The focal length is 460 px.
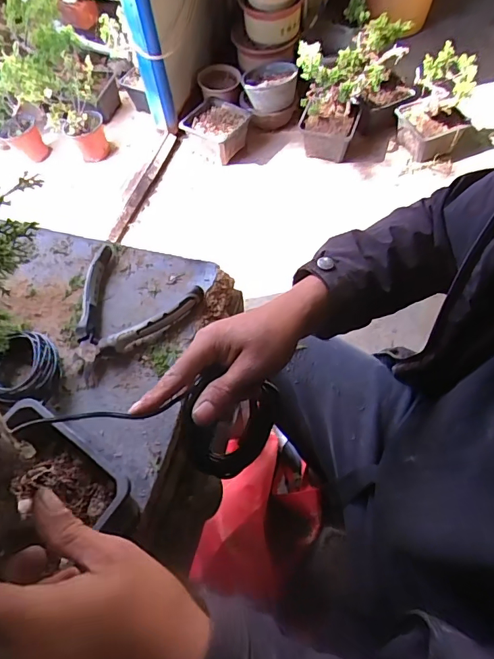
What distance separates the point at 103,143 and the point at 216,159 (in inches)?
15.46

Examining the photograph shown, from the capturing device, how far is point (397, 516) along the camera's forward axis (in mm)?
396

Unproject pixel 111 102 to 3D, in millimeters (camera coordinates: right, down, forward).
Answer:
(-494, -823, 1660)

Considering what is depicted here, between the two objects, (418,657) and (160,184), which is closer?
(418,657)

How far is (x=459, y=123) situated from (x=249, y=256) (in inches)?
31.43

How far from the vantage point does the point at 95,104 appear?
5.104ft

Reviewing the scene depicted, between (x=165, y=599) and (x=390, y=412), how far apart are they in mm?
446

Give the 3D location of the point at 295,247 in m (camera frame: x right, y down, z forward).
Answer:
(0.170, -0.285, 1.588)

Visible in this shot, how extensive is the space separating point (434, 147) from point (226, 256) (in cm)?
76.1

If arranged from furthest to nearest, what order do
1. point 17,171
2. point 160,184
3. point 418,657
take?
point 17,171
point 160,184
point 418,657

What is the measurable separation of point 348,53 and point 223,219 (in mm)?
652

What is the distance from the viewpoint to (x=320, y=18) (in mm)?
2059

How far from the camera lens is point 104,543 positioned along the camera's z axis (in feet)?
0.86

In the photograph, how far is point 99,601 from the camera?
0.23m

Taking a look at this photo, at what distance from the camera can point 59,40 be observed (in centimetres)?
149.0

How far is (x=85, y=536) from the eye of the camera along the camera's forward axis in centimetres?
26.2

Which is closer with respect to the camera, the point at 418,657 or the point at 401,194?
the point at 418,657

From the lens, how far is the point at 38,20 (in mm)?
1607

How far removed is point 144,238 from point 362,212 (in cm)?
72.3

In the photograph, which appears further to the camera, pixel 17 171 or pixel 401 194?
pixel 17 171

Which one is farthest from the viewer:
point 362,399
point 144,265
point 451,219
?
point 362,399

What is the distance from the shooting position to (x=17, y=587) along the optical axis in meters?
0.23

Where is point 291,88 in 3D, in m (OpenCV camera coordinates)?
(0.148, -0.805, 1.529)
